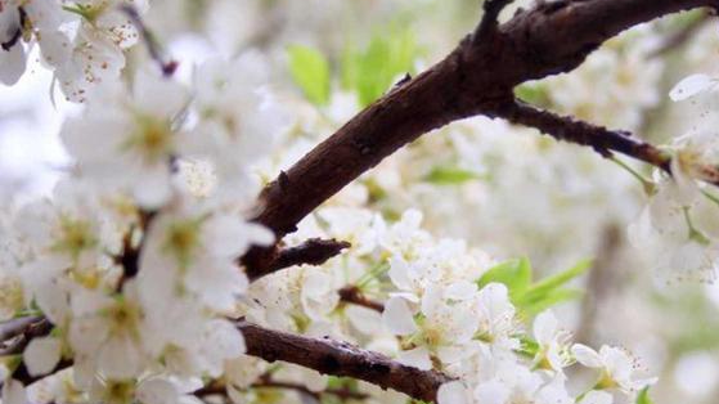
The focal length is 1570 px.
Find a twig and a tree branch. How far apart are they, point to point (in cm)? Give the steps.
Twig: at (342, 360), depth ≈ 38.6 cm
Tree branch: at (663, 162), depth ≈ 34.8 cm
Gap in the image plane ≈ 8.8 cm
Depth gap = 38.6 - 34.8 = 3.8 cm
Distance = √(gap in the image plane² + depth gap²) = √(8.8² + 3.8²) = 9.6 cm
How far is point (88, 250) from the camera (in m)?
0.328
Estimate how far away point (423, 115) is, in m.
0.356
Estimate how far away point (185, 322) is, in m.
0.319
